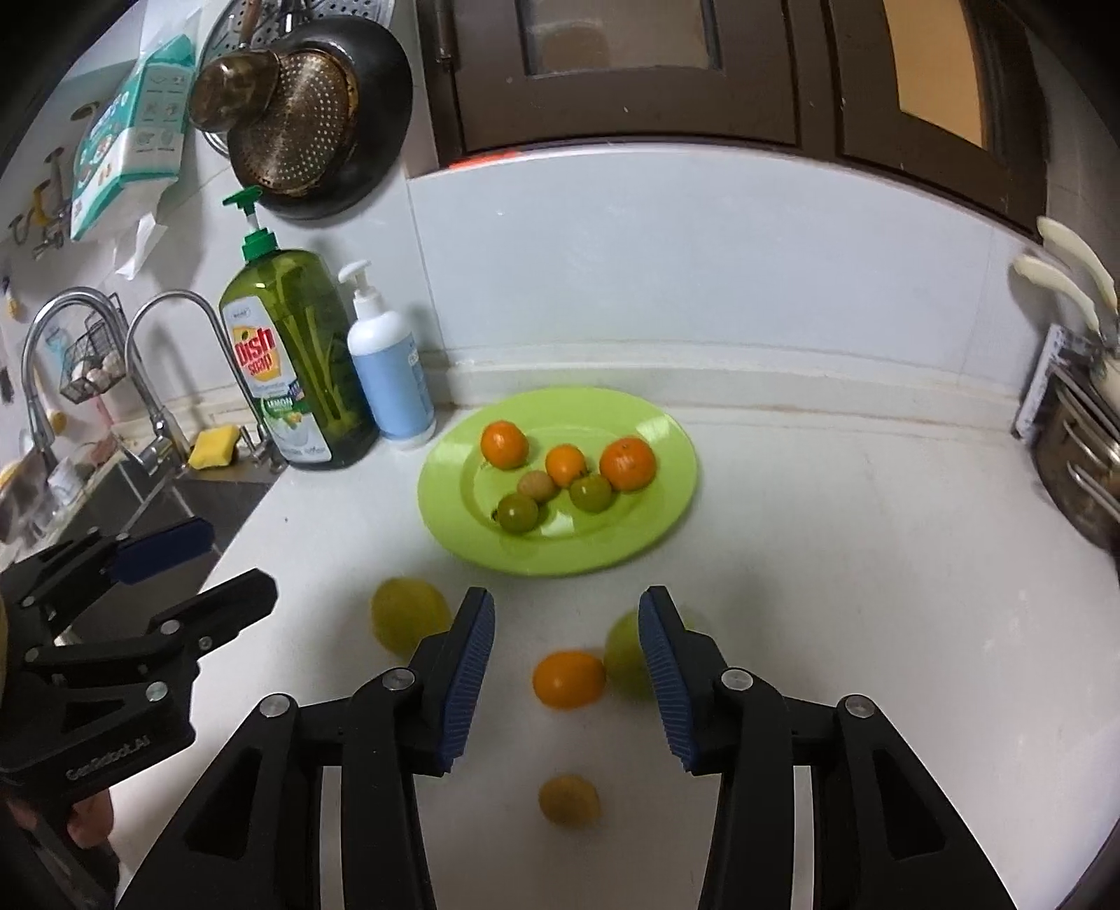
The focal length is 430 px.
For the green plate at <460, 488> to end up where the small yellow fruit at <410, 611> is, the camera-frame move is 0cm left, 7cm down and 12cm back.
Left/right direction to push the orange at <628, 463> to the small yellow fruit at <410, 611>: left.
For the small yellow fruit at <410, 611> versus the orange at <628, 463> in the camera frame, the vertical direction is down.
